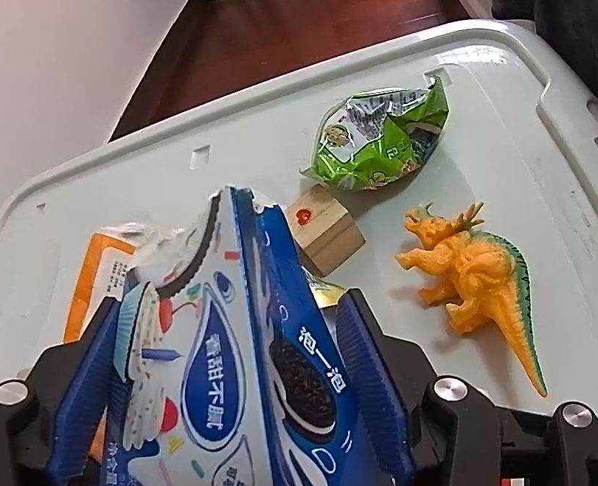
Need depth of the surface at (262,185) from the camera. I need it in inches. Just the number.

13.8

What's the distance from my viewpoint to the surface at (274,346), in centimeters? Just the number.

8.6

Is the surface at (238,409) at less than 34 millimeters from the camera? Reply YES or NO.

NO

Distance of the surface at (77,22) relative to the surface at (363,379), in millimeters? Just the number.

1268

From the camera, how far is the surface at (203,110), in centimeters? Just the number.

44.6

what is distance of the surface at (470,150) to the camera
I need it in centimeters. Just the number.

29.3

